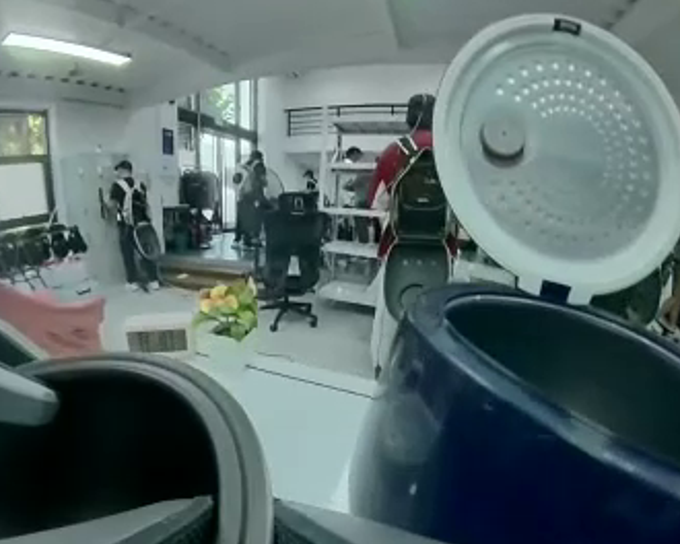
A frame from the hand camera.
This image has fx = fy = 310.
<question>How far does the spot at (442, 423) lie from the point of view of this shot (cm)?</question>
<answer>13.4 cm or so.</answer>
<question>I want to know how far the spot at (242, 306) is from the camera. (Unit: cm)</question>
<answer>About 45.9 cm from the camera.</answer>
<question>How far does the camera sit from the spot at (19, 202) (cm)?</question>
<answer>About 251.8 cm from the camera.</answer>
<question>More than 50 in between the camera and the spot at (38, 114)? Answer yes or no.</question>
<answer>yes</answer>
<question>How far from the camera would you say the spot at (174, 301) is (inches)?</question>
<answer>It's about 117.6 in away.</answer>
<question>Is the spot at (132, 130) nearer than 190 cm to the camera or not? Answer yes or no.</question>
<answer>no</answer>
